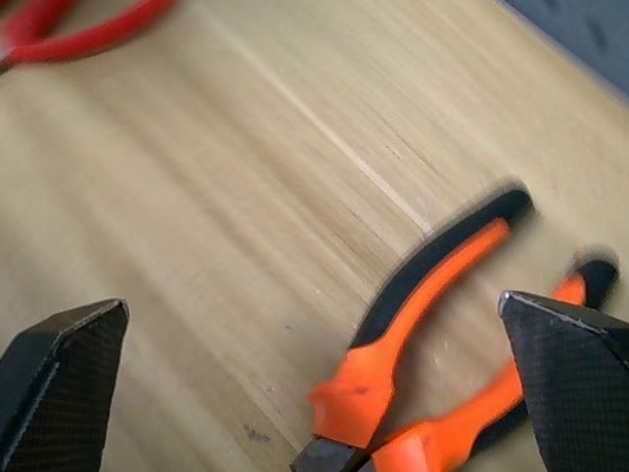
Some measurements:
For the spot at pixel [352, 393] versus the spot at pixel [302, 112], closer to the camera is the spot at pixel [352, 393].
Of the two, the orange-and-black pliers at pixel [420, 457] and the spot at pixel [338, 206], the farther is the spot at pixel [338, 206].
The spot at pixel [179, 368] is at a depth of 15.5 cm.
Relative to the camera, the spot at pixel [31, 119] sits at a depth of 17.8 cm.
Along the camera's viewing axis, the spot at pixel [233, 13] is 20.9 cm out.
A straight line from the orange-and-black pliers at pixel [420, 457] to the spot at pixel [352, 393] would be 2.3 cm long.
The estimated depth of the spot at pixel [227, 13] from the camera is 20.8 cm.
